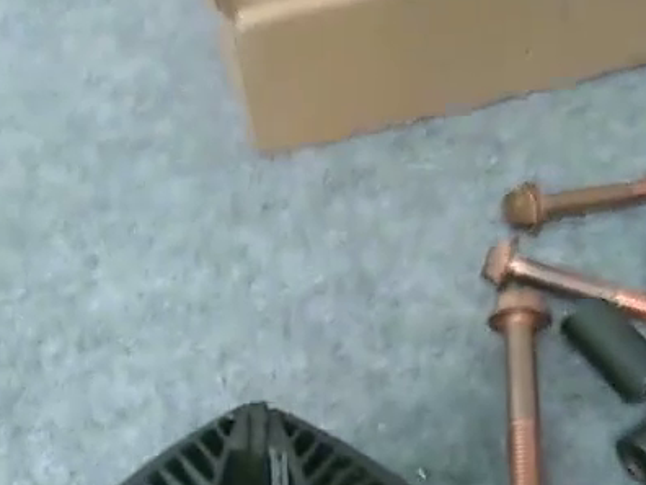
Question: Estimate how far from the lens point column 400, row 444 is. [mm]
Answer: 235

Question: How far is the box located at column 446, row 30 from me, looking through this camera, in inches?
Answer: 11.2

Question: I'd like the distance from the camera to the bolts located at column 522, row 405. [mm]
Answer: 231

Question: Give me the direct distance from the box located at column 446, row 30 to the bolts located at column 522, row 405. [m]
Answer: 0.142

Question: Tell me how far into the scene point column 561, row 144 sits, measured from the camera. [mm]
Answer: 315

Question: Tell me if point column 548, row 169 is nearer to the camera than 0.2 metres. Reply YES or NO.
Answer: NO

